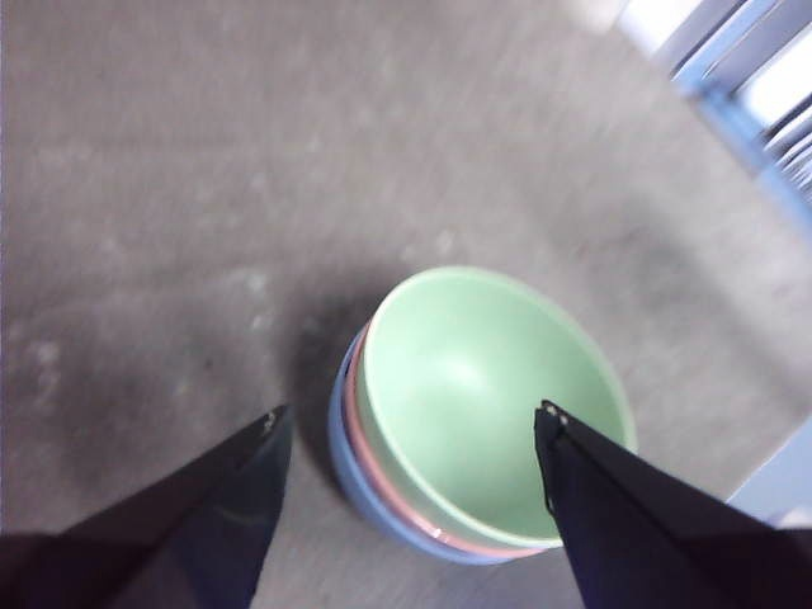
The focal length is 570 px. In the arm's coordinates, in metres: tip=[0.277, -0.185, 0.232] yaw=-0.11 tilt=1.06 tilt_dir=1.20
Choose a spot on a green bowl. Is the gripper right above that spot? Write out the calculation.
Green bowl: pixel (490, 395)
Where the gripper would land: (229, 596)
Gap right in the picture ≈ 0.136 m
Gap up in the picture ≈ 0.121 m
Picture right, in the arm's axes = (cos(yaw), sin(yaw)) = (cos(-0.11), sin(-0.11)) = (0.994, -0.110)
Picture up, in the arm's axes = (-sin(yaw), cos(yaw)) = (0.110, 0.994)
Move = gap right * picture right + gap up * picture up = 0.136 * (0.994, -0.110) + 0.121 * (0.110, 0.994) = (0.148, 0.105) m
New position = tip + move = (0.277, -0.185) + (0.148, 0.105) = (0.425, -0.080) m
Distance to move = sqrt(0.148^2 + 0.105^2) = 0.181 m
Lined up (within 0.02 m)? 0.181 >= 0.02, so no
